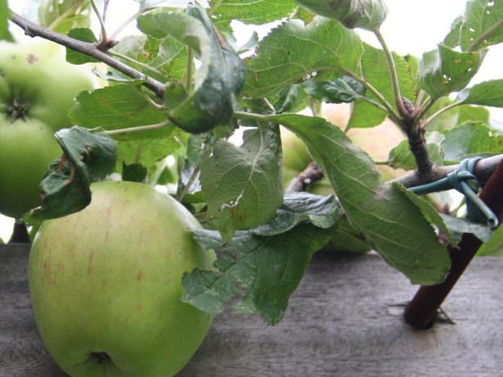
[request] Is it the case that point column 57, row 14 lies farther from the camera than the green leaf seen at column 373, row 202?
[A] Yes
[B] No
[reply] [A] Yes
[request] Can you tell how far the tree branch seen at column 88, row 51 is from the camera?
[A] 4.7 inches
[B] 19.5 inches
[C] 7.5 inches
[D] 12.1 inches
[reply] [B] 19.5 inches
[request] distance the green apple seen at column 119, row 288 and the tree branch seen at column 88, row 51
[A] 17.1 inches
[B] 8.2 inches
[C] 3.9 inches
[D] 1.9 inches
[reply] [C] 3.9 inches
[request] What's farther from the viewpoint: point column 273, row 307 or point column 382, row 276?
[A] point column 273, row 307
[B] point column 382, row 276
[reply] [B] point column 382, row 276
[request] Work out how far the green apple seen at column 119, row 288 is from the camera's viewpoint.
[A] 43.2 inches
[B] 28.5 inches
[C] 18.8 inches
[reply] [C] 18.8 inches
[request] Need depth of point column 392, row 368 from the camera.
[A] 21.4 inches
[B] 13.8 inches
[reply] [A] 21.4 inches
